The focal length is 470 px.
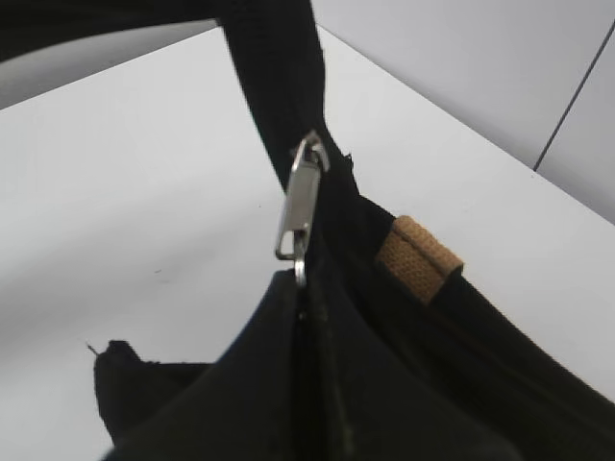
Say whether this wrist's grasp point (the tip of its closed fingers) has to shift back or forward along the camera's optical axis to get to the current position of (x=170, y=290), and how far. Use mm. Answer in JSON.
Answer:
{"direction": "forward", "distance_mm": 267}

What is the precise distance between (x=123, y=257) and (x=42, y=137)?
18.1cm

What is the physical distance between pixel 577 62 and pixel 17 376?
1.668 feet

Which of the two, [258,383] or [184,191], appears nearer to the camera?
[258,383]

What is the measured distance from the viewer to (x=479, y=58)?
477 millimetres

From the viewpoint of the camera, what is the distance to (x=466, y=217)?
0.435 meters

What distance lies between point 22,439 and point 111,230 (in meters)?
0.172

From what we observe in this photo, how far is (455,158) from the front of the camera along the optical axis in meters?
0.477

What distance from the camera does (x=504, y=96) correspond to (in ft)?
1.567

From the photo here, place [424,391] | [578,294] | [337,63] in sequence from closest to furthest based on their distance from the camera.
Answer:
1. [424,391]
2. [578,294]
3. [337,63]

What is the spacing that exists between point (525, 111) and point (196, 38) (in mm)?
380

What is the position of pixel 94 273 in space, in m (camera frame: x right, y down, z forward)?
(-0.179, 0.050, 0.396)

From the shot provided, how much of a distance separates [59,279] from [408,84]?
426 mm

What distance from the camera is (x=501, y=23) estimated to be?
44.1cm

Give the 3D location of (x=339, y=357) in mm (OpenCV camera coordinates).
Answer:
(5, 25, 80)

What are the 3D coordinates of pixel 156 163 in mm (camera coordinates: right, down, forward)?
(-151, -49, 466)

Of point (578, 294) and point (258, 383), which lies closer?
point (258, 383)

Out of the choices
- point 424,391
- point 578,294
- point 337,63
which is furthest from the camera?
point 337,63

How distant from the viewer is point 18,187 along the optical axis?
45.0 cm

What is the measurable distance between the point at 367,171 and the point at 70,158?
29.4 cm

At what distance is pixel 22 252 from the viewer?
408 mm

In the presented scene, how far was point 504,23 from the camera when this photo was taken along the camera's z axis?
439 millimetres

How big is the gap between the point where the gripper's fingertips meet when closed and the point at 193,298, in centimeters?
28.4

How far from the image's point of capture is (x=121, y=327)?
0.370 meters

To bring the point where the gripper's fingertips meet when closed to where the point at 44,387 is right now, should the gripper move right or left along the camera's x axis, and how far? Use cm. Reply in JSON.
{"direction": "left", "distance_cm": 18.9}

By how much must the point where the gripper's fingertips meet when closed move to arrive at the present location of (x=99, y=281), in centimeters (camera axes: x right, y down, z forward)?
(-17.2, 3.1, 27.0)
